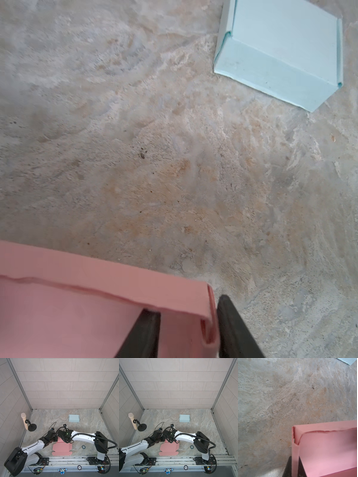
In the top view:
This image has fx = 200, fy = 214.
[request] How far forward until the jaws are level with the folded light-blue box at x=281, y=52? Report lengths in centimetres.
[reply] Measured along the approach axis, the fingertips are short of the folded light-blue box at x=281, y=52 by 20.7 cm.
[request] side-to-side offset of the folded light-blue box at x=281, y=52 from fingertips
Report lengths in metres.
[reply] The lateral shift required before the jaws line up with the folded light-blue box at x=281, y=52 is 0.112 m to the right.
